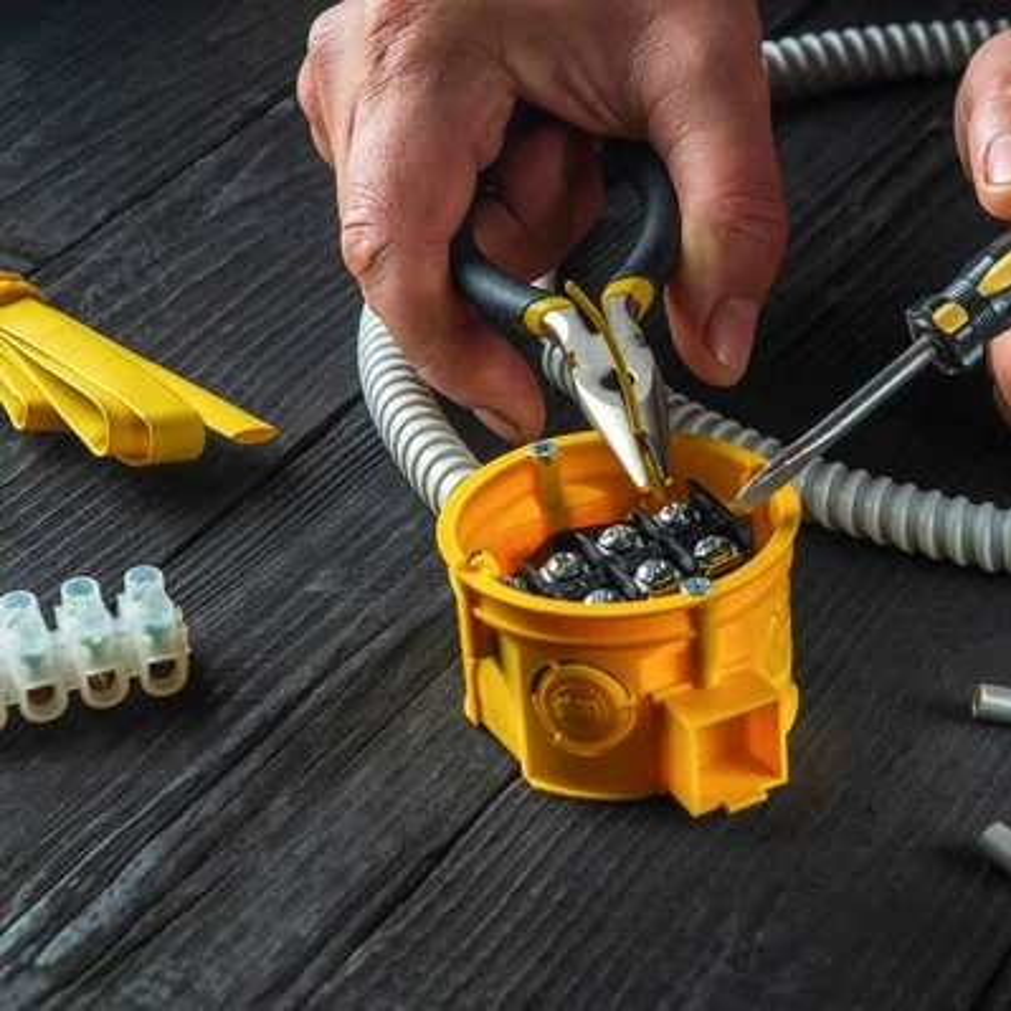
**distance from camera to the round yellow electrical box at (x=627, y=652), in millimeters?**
Approximately 603 millimeters.

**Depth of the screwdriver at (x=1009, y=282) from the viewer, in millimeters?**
Approximately 631 millimeters.

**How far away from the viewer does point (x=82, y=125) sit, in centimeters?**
Roughly 85.0 centimeters.

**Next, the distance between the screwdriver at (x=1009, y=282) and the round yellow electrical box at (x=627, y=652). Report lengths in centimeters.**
Approximately 10.6 centimeters.

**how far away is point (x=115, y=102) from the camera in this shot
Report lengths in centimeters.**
Around 86.0 centimeters.

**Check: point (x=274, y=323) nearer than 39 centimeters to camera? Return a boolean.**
False

